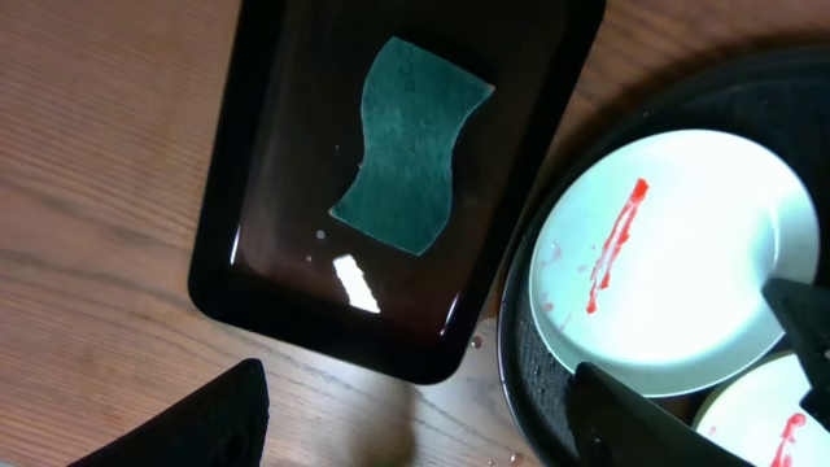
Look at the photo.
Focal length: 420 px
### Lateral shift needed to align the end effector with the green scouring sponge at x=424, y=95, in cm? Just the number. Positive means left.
-0.4

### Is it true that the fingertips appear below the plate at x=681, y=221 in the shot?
yes

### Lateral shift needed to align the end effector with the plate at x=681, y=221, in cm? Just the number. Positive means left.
-17.9

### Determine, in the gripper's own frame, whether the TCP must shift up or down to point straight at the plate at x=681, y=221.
down

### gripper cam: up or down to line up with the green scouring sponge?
up

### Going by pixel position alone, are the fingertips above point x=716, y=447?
yes

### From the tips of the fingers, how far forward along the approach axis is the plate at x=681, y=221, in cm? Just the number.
18.7

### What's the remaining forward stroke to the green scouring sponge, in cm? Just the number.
18.4

